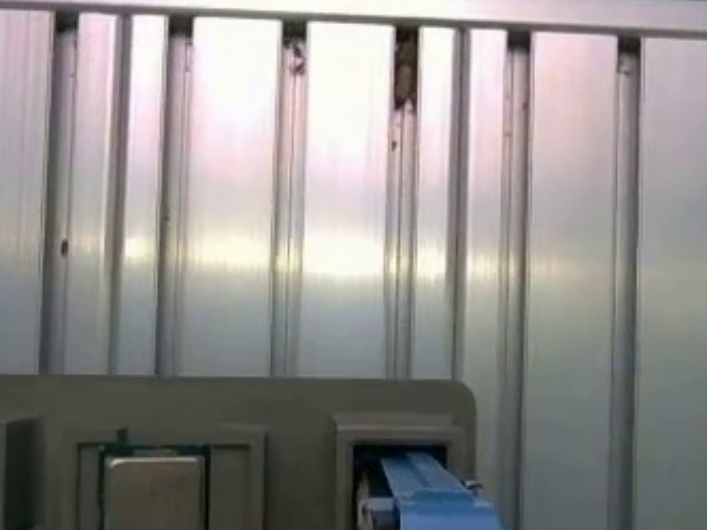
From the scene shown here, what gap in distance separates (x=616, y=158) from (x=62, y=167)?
0.648ft

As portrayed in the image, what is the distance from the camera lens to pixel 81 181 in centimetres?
30.3

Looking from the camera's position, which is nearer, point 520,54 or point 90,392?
point 90,392

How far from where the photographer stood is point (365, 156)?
30.5 centimetres

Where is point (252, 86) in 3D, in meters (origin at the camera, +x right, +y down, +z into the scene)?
(-0.036, -0.063, 0.308)

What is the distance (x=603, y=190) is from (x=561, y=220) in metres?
0.019

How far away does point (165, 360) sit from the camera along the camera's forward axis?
295 millimetres

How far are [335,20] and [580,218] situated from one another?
0.369ft

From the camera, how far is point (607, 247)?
302 mm

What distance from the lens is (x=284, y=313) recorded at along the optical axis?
29.9 cm

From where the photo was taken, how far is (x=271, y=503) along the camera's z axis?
27.7cm

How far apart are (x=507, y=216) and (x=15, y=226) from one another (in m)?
0.173

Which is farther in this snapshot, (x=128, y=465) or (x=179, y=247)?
(x=179, y=247)

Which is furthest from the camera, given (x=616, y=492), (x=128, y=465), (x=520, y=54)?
(x=520, y=54)

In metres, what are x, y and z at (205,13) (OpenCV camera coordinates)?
(-0.052, -0.088, 0.310)

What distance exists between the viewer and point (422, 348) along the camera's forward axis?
0.967 ft

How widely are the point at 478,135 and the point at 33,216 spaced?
6.25 inches

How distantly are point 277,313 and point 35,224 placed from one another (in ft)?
0.295

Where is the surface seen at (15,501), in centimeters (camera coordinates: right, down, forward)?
(-10.7, 7.5, 26.5)

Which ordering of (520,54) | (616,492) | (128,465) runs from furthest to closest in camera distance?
(520,54) > (616,492) > (128,465)

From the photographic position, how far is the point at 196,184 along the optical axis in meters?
0.303

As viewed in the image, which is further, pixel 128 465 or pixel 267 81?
pixel 267 81

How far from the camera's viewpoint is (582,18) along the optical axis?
1.019ft
